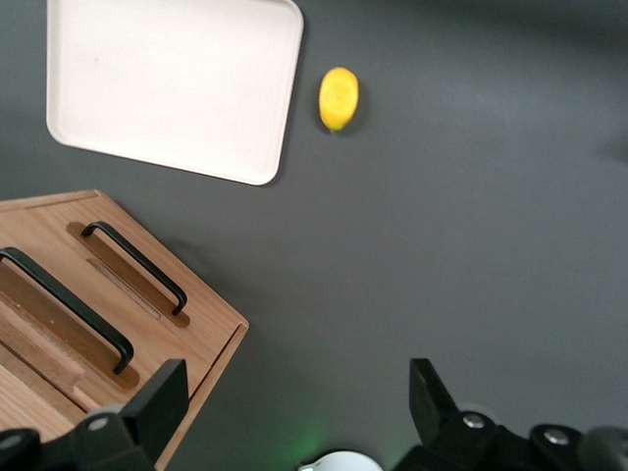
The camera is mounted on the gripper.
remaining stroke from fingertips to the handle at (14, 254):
0.209 m
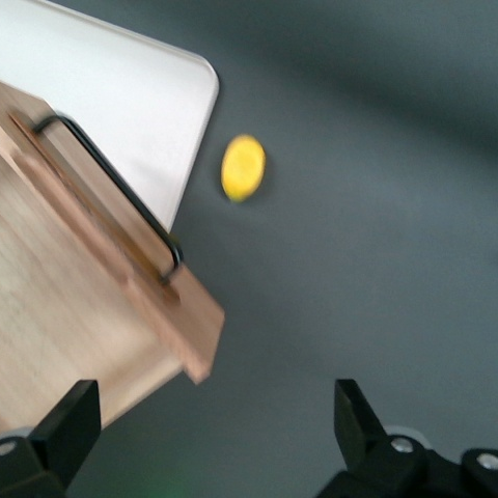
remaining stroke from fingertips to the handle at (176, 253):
0.175 m
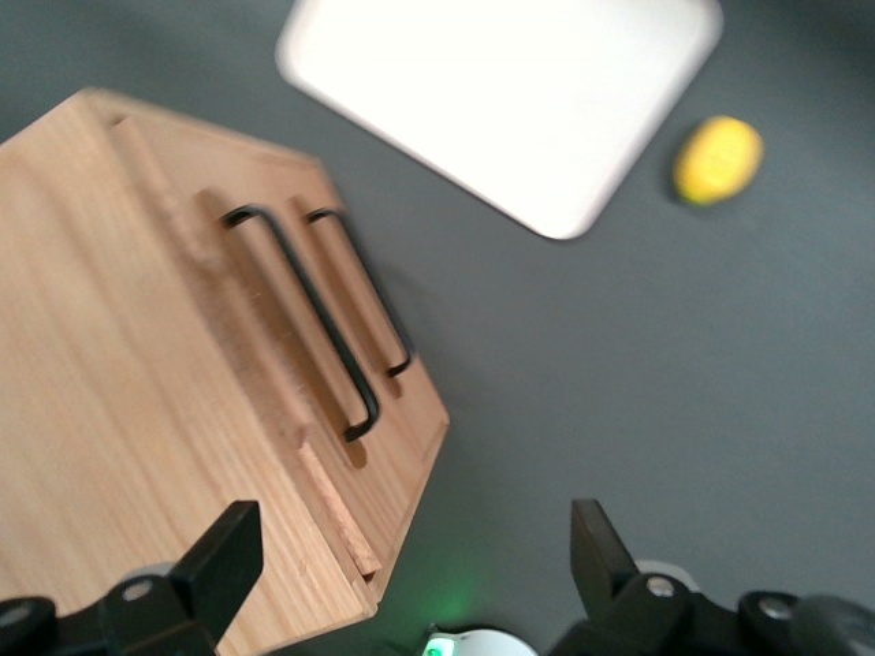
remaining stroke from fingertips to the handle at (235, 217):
0.194 m
